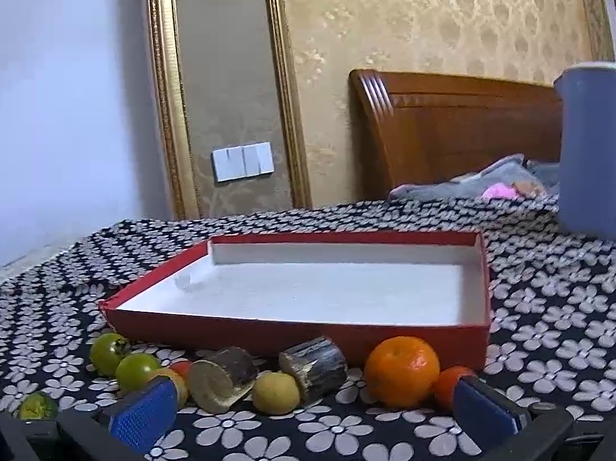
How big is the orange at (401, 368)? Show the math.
Physical span: about 4.2 cm
Endpoints: (383, 402), (418, 338)
Apparent span = sqrt((418 - 383)^2 + (402 - 338)^2) = 73 px
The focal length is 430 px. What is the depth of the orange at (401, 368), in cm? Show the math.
Depth = focal length * physical span / apparent span = 430 * 4.2 / 73 = 24.7 cm
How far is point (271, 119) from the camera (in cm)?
118.3
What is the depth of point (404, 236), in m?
0.429
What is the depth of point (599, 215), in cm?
45.8
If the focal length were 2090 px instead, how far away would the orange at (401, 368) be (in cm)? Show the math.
Depth = focal length * physical span / apparent span = 2090 * 4.2 / 73 = 120.2 cm
